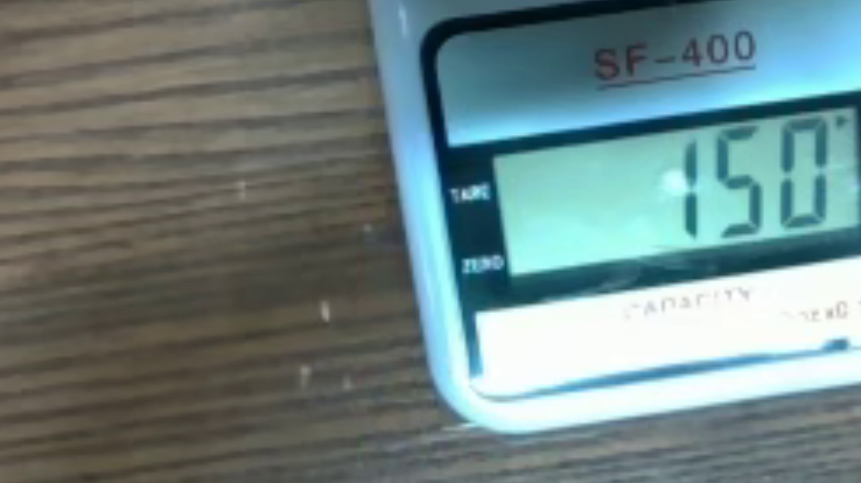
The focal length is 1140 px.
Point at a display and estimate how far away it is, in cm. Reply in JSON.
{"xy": [687, 190], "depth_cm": 16.2}
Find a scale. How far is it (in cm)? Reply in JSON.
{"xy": [785, 173], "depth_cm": 16.3}
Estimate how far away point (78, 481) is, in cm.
18.0
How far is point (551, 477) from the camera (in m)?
0.186
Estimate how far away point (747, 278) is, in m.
0.166
